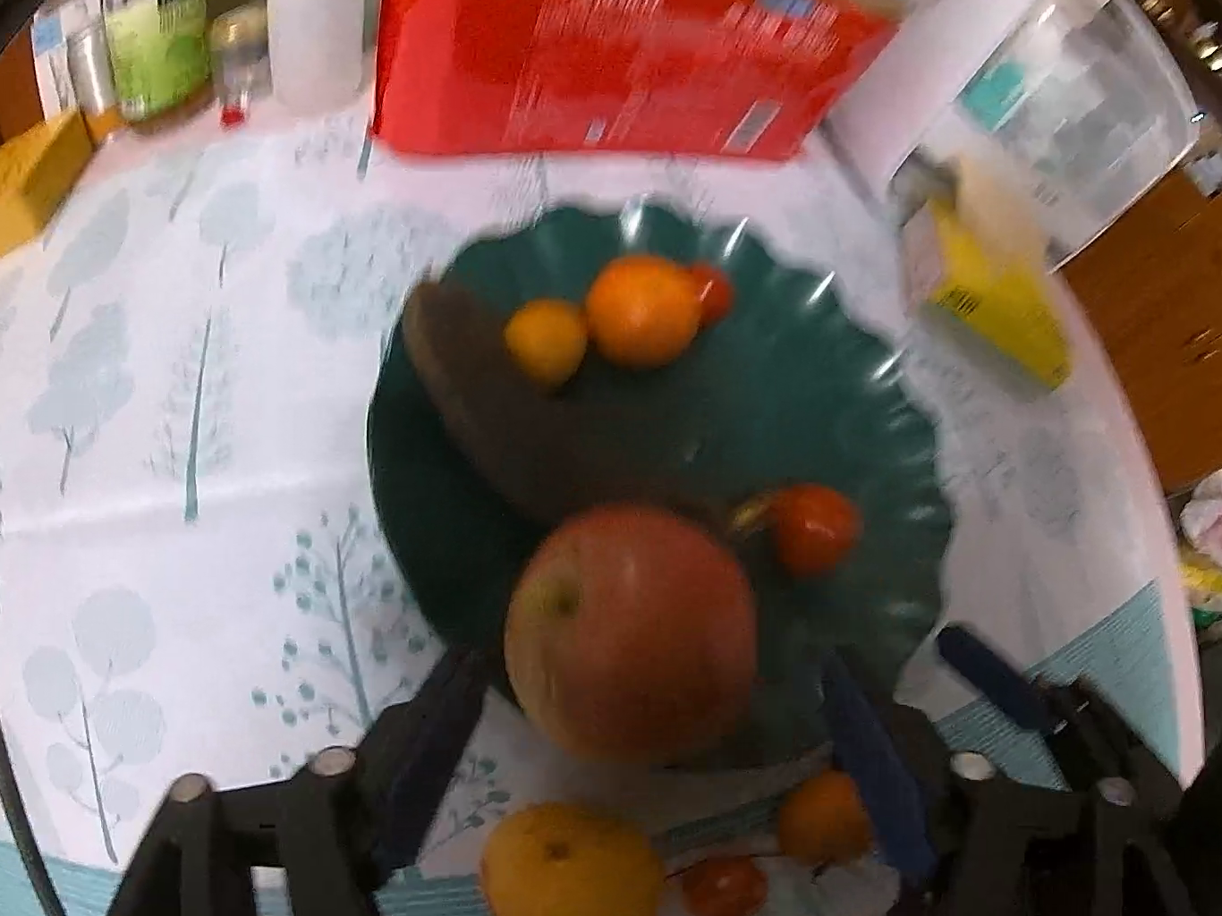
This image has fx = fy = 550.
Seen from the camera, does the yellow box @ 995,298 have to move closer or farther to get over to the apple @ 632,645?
closer
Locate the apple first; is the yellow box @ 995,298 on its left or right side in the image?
right
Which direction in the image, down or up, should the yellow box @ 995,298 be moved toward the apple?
down
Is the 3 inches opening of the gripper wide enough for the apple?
yep
